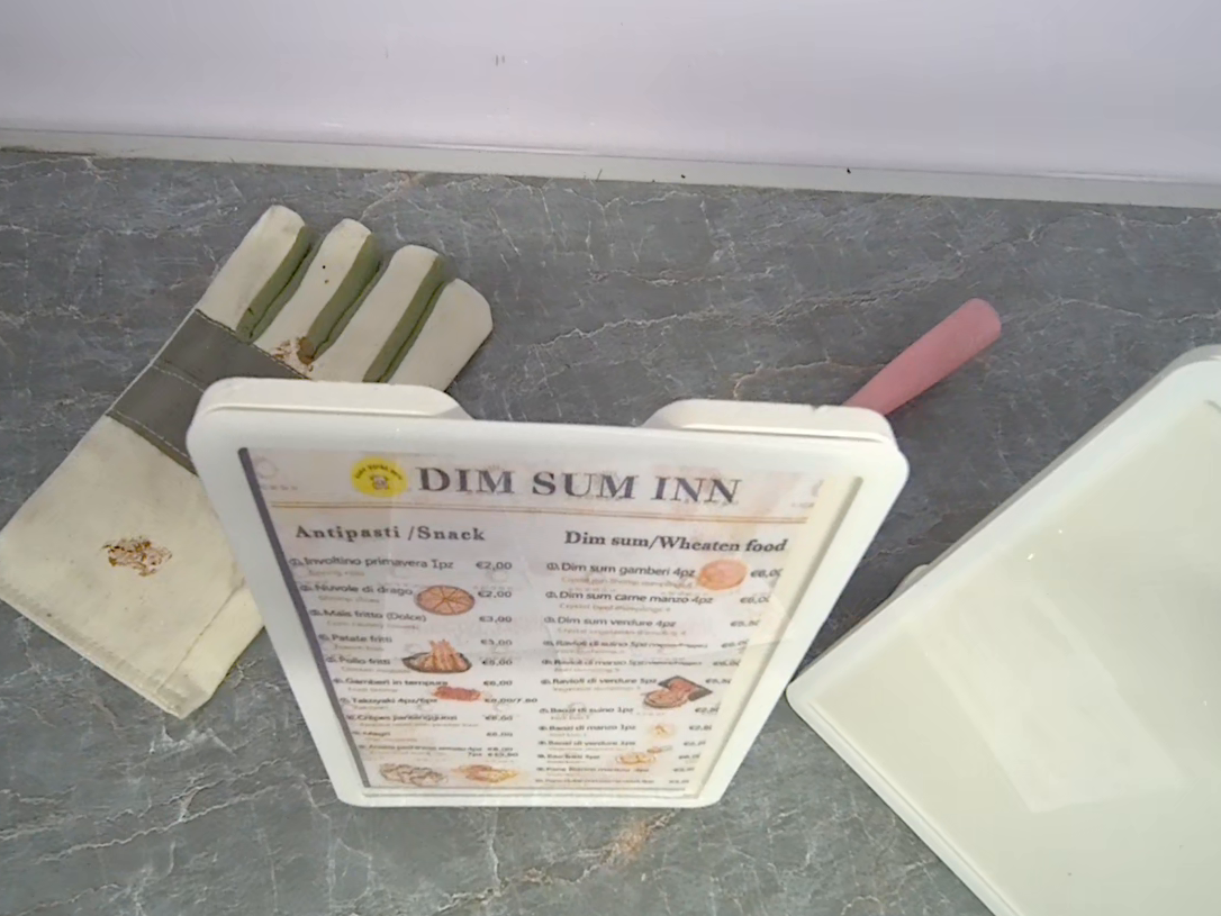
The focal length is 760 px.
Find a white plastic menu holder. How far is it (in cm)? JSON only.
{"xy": [544, 601], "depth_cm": 22.2}
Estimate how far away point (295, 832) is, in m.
0.334
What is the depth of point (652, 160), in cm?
49.0
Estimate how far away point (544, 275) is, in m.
0.451
